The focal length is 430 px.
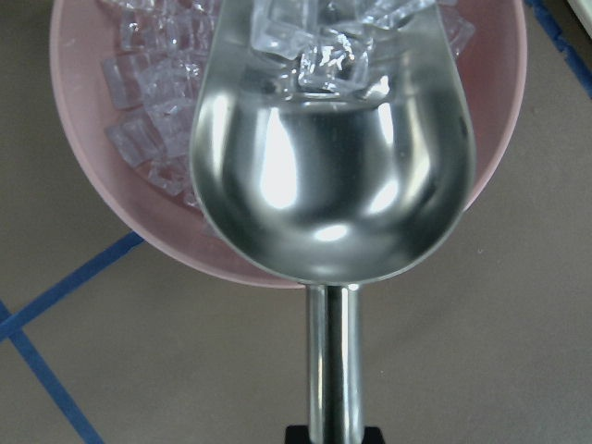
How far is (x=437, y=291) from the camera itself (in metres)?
0.278

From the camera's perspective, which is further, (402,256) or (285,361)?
(285,361)

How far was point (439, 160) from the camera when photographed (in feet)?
0.456

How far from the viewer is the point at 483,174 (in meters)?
0.180

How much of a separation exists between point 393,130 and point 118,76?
0.145 meters

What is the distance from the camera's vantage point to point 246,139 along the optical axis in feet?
0.456

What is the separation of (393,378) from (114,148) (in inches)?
8.51

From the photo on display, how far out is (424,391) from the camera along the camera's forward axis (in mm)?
278

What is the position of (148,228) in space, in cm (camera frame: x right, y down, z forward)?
(-6.3, 0.3, 18.2)

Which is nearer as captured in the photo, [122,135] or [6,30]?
[122,135]

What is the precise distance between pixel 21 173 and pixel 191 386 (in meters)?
0.173

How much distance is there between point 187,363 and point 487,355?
19.5 cm

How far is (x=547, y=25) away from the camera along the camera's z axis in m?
0.278

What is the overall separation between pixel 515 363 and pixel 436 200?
0.201 metres

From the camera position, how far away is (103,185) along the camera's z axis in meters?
0.180

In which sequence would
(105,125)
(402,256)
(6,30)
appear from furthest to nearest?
(6,30) > (105,125) > (402,256)

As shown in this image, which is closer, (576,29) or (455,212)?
(455,212)

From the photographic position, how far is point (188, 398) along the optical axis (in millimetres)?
274

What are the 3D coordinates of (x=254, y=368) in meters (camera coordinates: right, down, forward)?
(-0.027, 0.095, 0.275)

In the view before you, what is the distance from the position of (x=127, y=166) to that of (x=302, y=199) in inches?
4.45

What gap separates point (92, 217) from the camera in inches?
10.72

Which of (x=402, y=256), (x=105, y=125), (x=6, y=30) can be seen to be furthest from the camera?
(x=6, y=30)

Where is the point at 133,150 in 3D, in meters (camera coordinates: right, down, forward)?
(-0.079, -0.034, 0.206)
